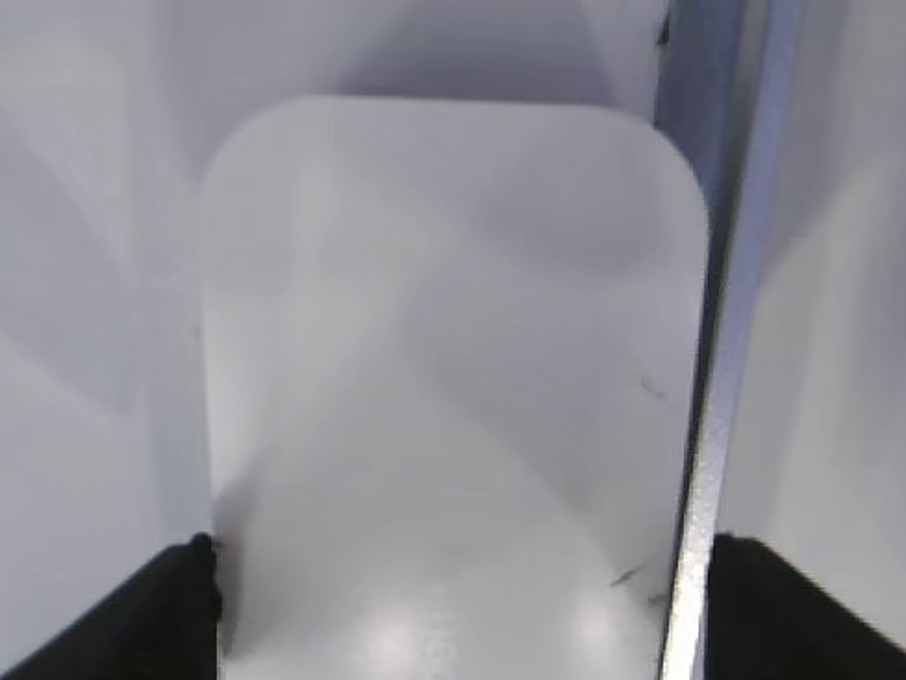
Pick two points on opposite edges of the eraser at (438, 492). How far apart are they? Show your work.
Physical span: about 5.6 cm
Edge pixels: (213, 492), (677, 492)
Apparent span = 677 - 213 = 464 px
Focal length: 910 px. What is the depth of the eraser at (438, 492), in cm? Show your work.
Depth = focal length * physical span / apparent span = 910 * 5.6 / 464 = 11.0 cm
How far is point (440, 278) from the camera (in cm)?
10.2
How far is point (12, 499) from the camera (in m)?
0.15
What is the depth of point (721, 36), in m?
0.12
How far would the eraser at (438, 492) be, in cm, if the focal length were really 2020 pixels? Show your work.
Depth = focal length * physical span / apparent span = 2020 * 5.6 / 464 = 24.4 cm
